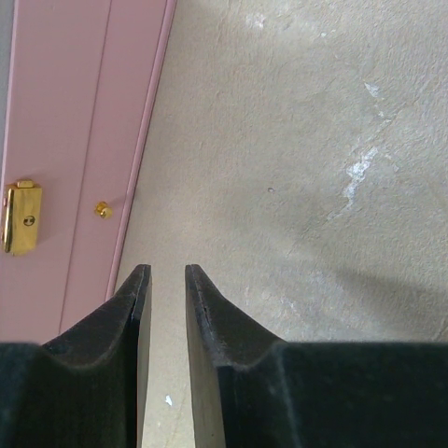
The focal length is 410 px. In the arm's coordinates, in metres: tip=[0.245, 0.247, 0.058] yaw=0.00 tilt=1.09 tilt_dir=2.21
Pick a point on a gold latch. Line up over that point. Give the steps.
Gold latch: at (22, 195)
Going straight down, the gripper lands at: (249, 257)
Offset right in the picture ≈ -0.071 m
Offset up in the picture ≈ 0.027 m
Picture right, in the arm's axes = (cos(yaw), sin(yaw)) = (cos(0.00), sin(0.00)) = (1.000, 0.000)
Picture up, in the arm's axes = (-sin(yaw), cos(yaw)) = (0.000, 1.000)
Move = offset right × picture right + offset up × picture up = -0.071 × (1.000, 0.000) + 0.027 × (0.000, 1.000) = (-0.071, 0.027) m
New position = tip + move = (0.245, 0.247) + (-0.071, 0.027) = (0.174, 0.274) m
Distance to move = √((-0.071)² + 0.027²) = 0.076 m
Lined up already (within 0.02 m)? 0.076 ≥ 0.02, so no
